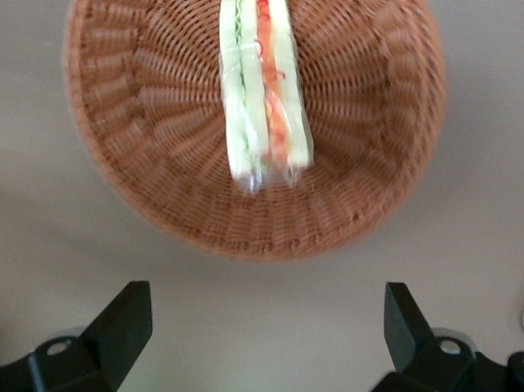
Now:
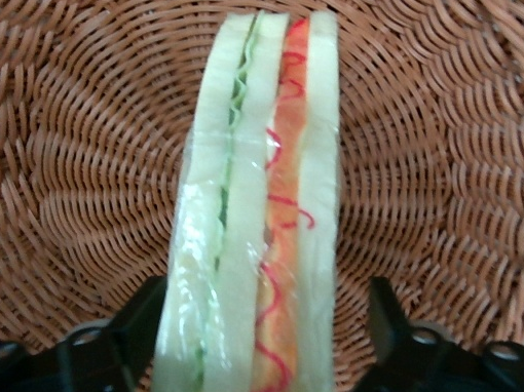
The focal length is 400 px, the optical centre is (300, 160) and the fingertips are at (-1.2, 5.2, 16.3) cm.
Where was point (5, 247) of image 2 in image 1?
[142, 161]
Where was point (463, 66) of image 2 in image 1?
out of view
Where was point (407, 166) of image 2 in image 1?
[351, 49]
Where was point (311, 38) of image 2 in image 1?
out of view
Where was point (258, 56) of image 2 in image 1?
[243, 7]
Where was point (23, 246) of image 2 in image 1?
[150, 159]
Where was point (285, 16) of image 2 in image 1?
out of view
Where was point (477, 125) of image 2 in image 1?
[380, 11]
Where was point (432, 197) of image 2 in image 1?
[374, 65]
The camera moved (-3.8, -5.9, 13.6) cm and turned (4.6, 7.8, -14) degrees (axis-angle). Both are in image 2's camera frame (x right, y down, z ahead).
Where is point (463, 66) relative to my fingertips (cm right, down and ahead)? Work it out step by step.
In image 1: out of view, so can't triangulate
Depth by eye ≈ 16.7 cm
Right of the camera = (x − centre x) × depth / focal length = (463 − 300) × 16.7 / 400 = 6.8 cm
Down from the camera = (y − centre y) × depth / focal length = (66 − 160) × 16.7 / 400 = -3.9 cm
Offset = (right, down, depth) − fingertips = (6.8, -3.9, 16.7) − (-1.2, 5.2, 16.3) = (8.0, -9.1, 0.4) cm
If I closed now, would that point be between the fingertips? no
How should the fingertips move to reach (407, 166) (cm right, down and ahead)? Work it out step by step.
In image 1: (351, 49)
Lens distortion: small
Without the rotation = (351, 49) rotated by (-4.6, -7.8, 14) degrees = (317, 92)
Disparity in x = 317 − 407 = -90 px
Pixels from centre = 317 − 300 = 17 px
Depth = (focal length × move right − pixels from centre × move ahead) / disparity = (400 × (-3.8) − 17 × 13.6) / (-90) = (-1520 − 231.2) / (-90) = -1751.2 / (-90) = 19.5 cm
Right of the camera = (x − centre x) × depth / focal length = (407 − 300) × 19.5 / 400 = 5.2 cm
Down from the camera = (y − centre y) × depth / focal length = (166 − 160) × 19.5 / 400 = 0.3 cm
Offset = (right, down, depth) − fingertips = (5.2, 0.3, 19.5) − (-1.2, 5.2, 16.3) = (6.4, -4.9, 3.2) cm
If I closed now, would that point be between the fingertips? no
